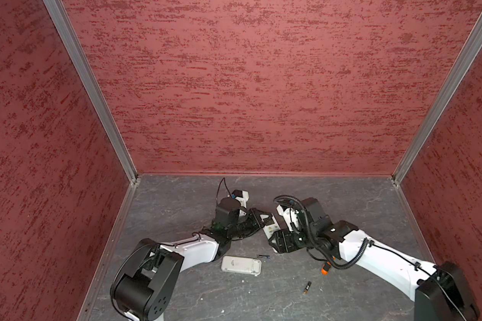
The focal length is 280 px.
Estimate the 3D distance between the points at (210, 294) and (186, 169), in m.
0.595
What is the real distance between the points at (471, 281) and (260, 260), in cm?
66.1
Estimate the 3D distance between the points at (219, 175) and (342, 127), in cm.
56.0
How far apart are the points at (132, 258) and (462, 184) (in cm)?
99.8
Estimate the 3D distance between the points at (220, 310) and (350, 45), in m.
0.906
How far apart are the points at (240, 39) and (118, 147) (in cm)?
65.0
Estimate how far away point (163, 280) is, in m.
0.492
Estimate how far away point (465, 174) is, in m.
0.887
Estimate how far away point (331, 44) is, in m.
0.845
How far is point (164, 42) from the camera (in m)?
0.844
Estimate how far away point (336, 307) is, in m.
0.877
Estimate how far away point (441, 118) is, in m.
1.012
